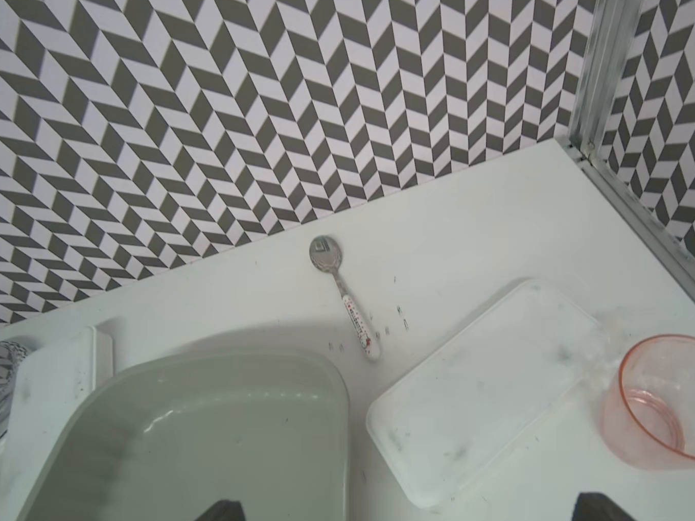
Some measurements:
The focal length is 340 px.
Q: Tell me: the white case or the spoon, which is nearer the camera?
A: the white case
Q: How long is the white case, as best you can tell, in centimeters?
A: 21.1 centimeters
